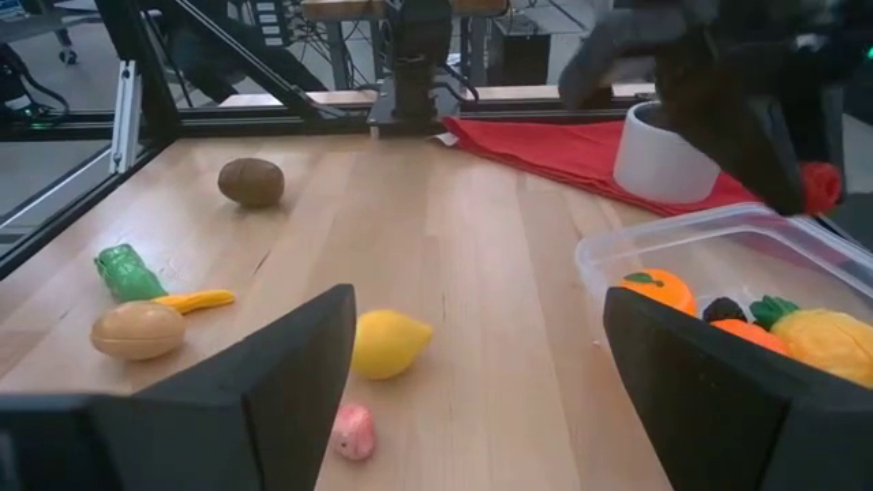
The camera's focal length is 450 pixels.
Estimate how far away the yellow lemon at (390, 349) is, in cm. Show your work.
Physical size ≈ 4.1 cm
Edges: (386, 378), (397, 312)
Size in pixels = √((397 - 386)² + (378 - 312)²) = 67 px
Distance = focal length · physical size / size in pixels = 450 · 4.1 / 67 = 27.5 cm
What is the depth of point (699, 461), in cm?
7.4
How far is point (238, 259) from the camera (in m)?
0.402
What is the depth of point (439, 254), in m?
0.398
